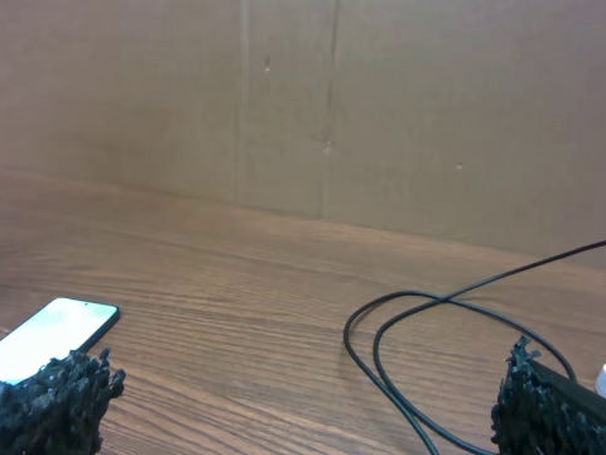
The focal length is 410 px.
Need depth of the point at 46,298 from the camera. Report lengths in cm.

43.6

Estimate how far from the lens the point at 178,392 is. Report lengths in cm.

33.0

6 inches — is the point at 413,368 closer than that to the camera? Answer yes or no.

no

